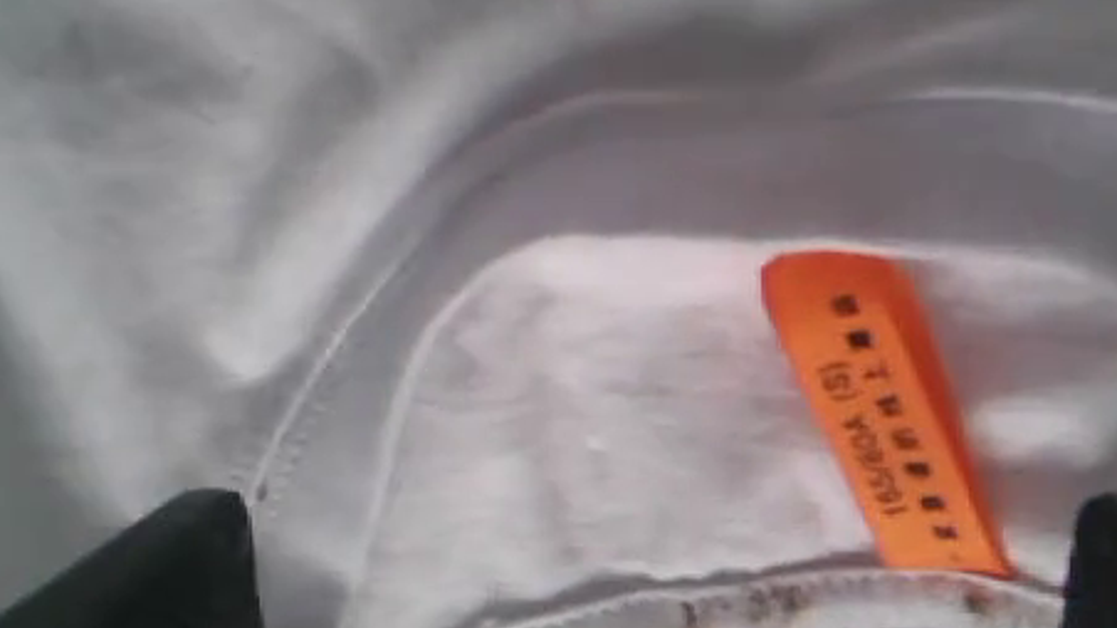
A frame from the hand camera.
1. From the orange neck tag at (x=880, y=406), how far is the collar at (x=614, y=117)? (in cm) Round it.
5
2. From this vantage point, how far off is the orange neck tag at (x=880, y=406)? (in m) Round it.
0.15
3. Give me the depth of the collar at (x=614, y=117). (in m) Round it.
0.14
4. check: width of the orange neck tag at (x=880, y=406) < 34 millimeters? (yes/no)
yes
